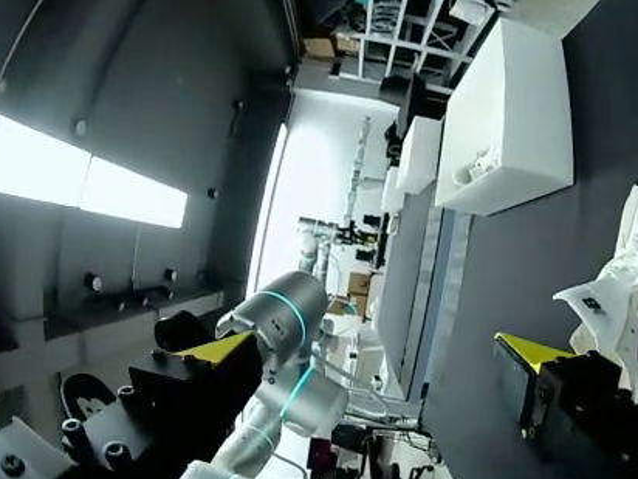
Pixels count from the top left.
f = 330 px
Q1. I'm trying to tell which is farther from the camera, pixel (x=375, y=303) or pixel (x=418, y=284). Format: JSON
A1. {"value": "pixel (x=375, y=303)"}

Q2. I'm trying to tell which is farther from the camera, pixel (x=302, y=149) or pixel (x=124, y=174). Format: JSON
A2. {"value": "pixel (x=302, y=149)"}

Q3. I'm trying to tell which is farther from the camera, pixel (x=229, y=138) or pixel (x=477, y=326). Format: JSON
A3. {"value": "pixel (x=229, y=138)"}

